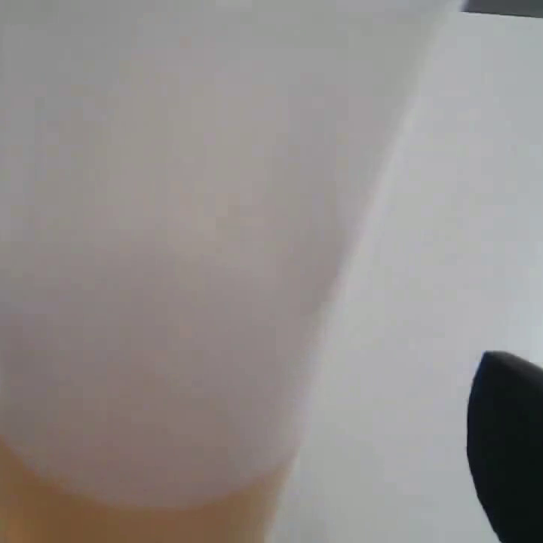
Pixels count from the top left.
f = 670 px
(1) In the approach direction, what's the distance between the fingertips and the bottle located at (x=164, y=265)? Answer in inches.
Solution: 4.3in.
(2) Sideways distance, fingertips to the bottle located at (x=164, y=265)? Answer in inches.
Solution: Left by 0.4in.
